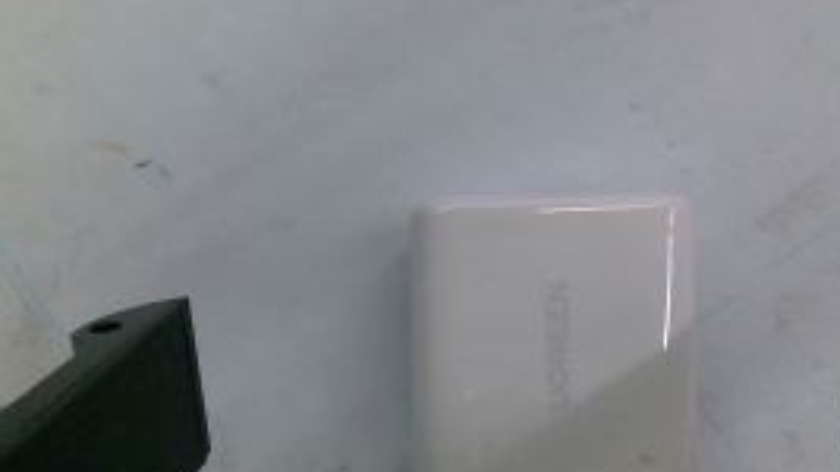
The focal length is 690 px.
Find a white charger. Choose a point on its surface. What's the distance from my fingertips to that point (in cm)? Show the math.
Where the fingertips would meet: at (526, 326), depth ≈ 11.2 cm
White charger: at (552, 281), depth ≈ 11.1 cm
Forward = object depth - fingertip depth = 11.1 - 11.2 = -0.1 cm
Right of the fingertips ≈ 0.4 cm
Down from the fingertips ≈ -0.7 cm
Distance = √(forward² + right² + down²) = √((-0.1)² + 0.4² + (-0.7)²) = 0.8 cm
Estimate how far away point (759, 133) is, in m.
0.139
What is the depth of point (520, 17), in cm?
14.0
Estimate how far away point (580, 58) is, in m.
0.140
